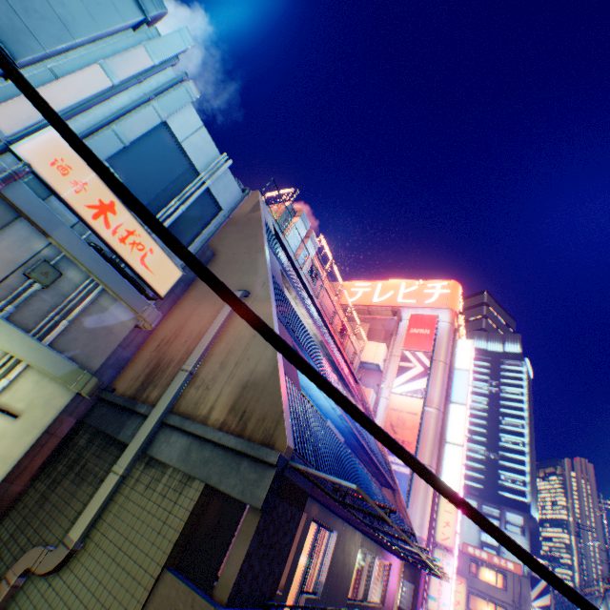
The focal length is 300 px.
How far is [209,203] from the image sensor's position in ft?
23.1

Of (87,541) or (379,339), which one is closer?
(87,541)

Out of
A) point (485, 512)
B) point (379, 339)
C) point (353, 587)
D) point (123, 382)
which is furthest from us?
point (485, 512)

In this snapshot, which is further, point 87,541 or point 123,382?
point 123,382

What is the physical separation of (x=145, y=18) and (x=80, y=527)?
8498 mm

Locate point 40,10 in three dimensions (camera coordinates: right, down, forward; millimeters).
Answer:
(-3457, -3843, 3986)

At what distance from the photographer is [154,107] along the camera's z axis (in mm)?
5578

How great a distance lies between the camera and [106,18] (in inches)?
183

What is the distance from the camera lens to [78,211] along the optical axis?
4543mm

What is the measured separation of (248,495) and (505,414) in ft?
274

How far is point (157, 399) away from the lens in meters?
6.66

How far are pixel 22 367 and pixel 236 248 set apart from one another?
6.76m

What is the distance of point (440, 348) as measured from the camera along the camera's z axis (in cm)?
2845

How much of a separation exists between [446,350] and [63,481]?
28644 mm

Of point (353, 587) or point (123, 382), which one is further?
point (353, 587)

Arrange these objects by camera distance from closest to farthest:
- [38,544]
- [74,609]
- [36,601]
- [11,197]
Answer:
[11,197]
[74,609]
[36,601]
[38,544]

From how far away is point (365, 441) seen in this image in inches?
547

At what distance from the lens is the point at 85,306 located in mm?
4824

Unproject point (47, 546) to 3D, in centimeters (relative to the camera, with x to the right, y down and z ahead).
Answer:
(-417, 391, 494)

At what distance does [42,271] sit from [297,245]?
517 inches

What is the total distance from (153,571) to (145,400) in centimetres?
331

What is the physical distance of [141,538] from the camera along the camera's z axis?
4.68 meters

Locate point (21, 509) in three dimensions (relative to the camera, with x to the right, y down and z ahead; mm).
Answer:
(-5622, 4053, 6047)
